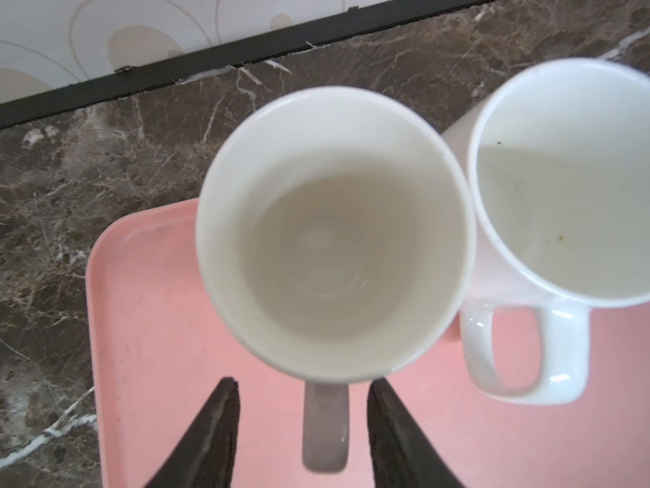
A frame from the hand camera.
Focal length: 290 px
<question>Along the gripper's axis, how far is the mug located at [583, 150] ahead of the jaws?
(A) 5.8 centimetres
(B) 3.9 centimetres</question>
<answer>A</answer>
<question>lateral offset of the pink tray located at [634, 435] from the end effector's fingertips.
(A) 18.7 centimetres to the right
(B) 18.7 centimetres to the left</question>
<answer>A</answer>
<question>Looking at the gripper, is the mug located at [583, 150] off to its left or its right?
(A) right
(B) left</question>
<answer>A</answer>
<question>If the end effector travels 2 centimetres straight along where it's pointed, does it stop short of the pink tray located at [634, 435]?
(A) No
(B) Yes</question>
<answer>B</answer>
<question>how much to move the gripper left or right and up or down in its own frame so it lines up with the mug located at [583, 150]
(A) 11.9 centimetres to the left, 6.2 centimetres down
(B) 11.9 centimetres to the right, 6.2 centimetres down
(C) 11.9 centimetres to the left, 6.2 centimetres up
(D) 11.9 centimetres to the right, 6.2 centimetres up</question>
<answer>D</answer>
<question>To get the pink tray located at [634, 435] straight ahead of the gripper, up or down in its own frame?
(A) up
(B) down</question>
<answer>B</answer>
